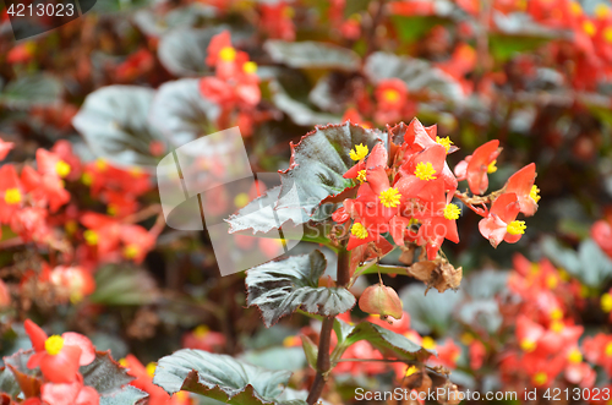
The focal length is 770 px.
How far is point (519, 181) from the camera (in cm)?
25.4
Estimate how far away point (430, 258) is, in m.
0.239
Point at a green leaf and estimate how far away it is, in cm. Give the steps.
Position in the image: (307, 181)
Opposite edges: (253, 233), (364, 129)
Size in pixels = √((364 − 253)² + (233 − 129)²) = 152 px
Physical size ≈ 4.8 cm
Depth = focal length × physical size / size in pixels = 770 × 4.8 / 152 = 24.3 cm
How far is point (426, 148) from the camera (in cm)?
23.4
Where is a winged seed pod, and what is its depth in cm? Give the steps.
Position in the image: (381, 301)
Opposite edges: (361, 294), (402, 311)
Size in pixels = √((402 − 361)² + (311 − 294)²) = 44 px
Physical size ≈ 1.4 cm
Depth = focal length × physical size / size in pixels = 770 × 1.4 / 44 = 24.5 cm
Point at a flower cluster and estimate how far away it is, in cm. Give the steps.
Position in the image: (429, 192)
Opposite edges: (345, 200), (536, 195)
Size in pixels = √((536 − 345)² + (200 − 195)²) = 191 px
Physical size ≈ 5.8 cm
Depth = focal length × physical size / size in pixels = 770 × 5.8 / 191 = 23.4 cm
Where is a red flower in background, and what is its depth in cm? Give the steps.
Position in the image: (59, 354)
Opposite edges: (26, 330), (86, 365)
Size in pixels = √((86 − 26)² + (365 − 330)²) = 69 px
Physical size ≈ 2.2 cm
Depth = focal length × physical size / size in pixels = 770 × 2.2 / 69 = 24.6 cm
